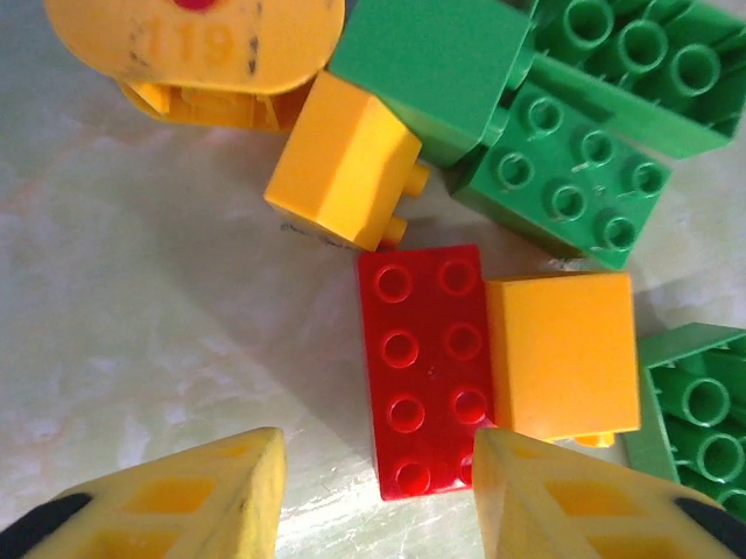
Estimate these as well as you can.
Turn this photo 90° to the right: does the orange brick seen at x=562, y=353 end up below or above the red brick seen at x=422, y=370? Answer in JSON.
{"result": "below"}
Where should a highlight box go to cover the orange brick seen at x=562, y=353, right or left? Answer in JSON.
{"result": "right"}
